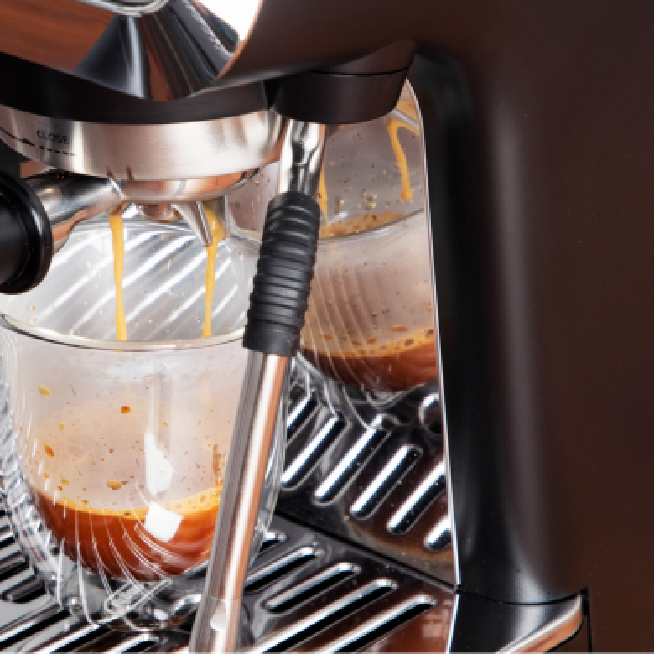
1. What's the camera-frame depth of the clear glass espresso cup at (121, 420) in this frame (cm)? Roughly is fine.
approx. 46cm
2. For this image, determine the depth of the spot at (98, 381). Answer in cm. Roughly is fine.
approx. 46cm
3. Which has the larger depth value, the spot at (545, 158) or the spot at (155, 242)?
the spot at (155, 242)
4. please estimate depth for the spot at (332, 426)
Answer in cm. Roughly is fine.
approx. 57cm
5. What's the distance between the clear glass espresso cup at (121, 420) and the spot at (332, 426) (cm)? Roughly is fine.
approx. 12cm
